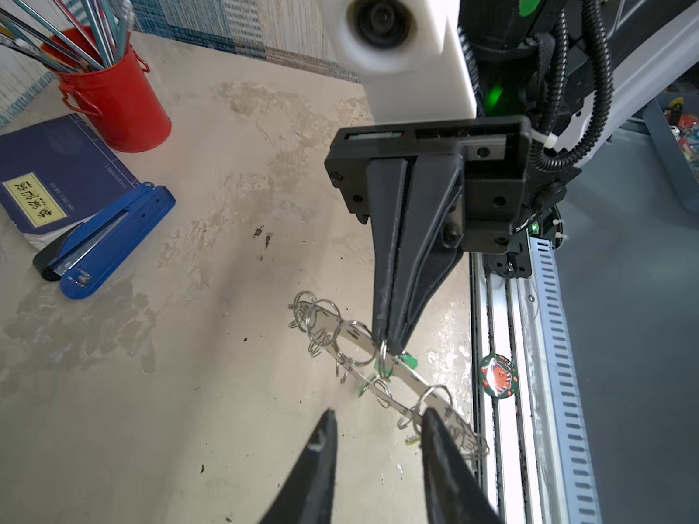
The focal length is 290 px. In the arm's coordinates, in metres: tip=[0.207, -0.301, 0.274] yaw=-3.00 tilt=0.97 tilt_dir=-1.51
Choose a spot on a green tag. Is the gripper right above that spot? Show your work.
Green tag: pixel (498, 374)
Spot straight below the gripper: (350, 424)
Error right in the picture ~ 0.185 m
Error up in the picture ~ 0.050 m
Picture right, in the arm's axes = (cos(yaw), sin(yaw)) = (cos(-3.00), sin(-3.00)) = (-0.990, -0.141)
Picture up, in the arm's axes = (-sin(yaw), cos(yaw)) = (0.141, -0.990)
Move = error right * picture right + error up * picture up = 0.185 * (-0.990, -0.141) + 0.050 * (0.141, -0.990) = (-0.176, -0.076) m
Target = tip + move = (0.207, -0.301) + (-0.176, -0.076) = (0.031, -0.377) m
Length of the move = sqrt((-0.176)**2 + (-0.076)**2) = 0.192 m
Lined up (within 0.02 m)? 0.192 >= 0.02, so no
